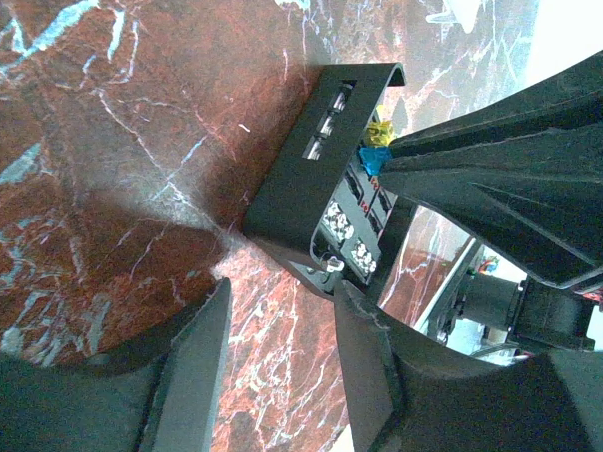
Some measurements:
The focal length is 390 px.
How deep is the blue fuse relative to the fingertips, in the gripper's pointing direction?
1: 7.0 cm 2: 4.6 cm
2
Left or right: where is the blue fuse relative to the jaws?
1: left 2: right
2
